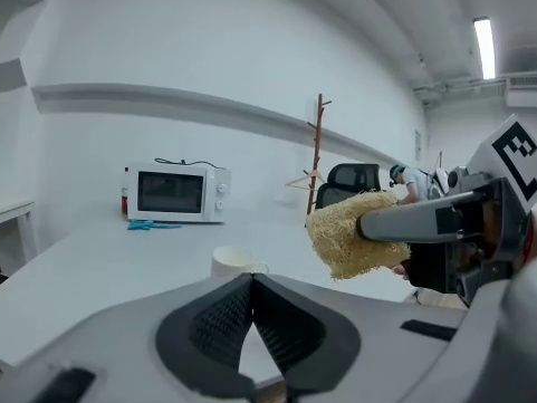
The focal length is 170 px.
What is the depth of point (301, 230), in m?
0.780
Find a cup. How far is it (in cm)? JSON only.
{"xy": [221, 269], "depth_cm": 27.1}
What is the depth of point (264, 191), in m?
1.316
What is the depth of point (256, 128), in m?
1.229
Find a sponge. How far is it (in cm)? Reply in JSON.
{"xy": [351, 256], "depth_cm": 12.7}
